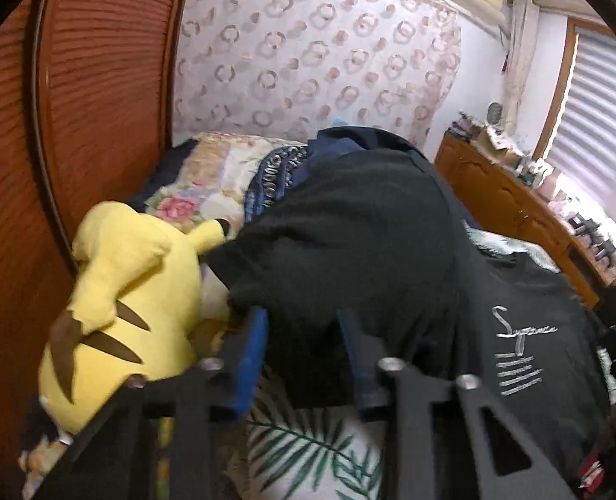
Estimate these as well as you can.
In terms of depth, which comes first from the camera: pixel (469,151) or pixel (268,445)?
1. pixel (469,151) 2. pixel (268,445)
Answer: 2
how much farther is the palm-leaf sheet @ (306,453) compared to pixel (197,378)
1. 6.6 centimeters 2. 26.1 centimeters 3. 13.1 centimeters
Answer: 1
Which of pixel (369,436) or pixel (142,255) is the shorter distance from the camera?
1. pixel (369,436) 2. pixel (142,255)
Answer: 1
